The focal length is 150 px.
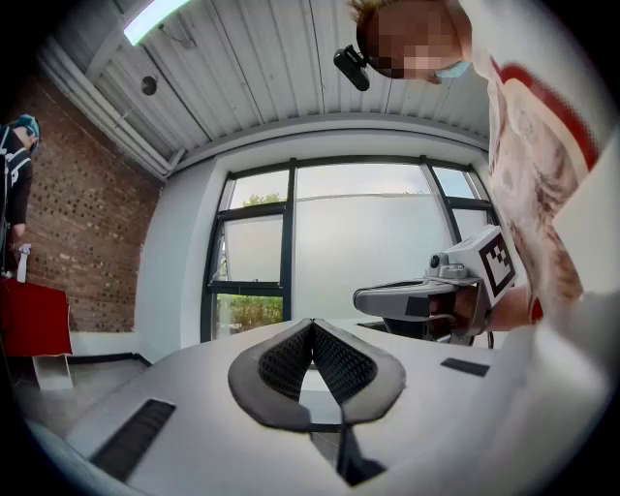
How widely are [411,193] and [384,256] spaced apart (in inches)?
32.50

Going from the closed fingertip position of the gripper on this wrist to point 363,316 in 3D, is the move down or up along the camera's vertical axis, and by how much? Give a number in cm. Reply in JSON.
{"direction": "down", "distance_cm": 54.1}

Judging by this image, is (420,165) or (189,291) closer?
(189,291)

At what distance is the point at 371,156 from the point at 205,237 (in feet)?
7.085

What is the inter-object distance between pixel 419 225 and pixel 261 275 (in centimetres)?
168.1

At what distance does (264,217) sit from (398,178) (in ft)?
5.260

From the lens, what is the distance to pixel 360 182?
150.0cm

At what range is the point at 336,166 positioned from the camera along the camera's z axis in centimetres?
161.3

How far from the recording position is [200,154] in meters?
1.480

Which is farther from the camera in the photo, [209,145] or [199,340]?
[209,145]

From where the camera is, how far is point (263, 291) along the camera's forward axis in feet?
4.076

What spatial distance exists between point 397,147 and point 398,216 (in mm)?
893

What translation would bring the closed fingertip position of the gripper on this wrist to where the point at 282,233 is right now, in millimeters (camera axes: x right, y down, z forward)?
(-272, -172, 1252)

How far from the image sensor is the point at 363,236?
1.320 metres

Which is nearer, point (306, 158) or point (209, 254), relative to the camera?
point (209, 254)

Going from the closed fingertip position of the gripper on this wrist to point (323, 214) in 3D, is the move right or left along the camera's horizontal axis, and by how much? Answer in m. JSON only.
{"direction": "right", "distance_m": 0.122}

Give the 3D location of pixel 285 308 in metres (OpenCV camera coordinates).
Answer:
(-0.206, 0.515, 1.140)

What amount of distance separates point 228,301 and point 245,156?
170.9 centimetres

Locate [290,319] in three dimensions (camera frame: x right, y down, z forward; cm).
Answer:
(-16.3, 59.4, 110.9)

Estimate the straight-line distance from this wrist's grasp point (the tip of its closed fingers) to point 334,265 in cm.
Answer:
119.9

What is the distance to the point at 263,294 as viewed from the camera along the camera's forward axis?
48.65 inches

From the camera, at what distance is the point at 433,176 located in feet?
4.309

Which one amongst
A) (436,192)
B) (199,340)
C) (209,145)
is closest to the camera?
(199,340)

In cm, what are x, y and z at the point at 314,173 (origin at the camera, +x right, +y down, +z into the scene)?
(4.9, -85.9, 161.7)

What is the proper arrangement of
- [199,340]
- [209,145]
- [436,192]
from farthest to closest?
[209,145] > [436,192] > [199,340]

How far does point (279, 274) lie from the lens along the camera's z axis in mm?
1370

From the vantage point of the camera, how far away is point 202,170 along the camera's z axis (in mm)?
1508
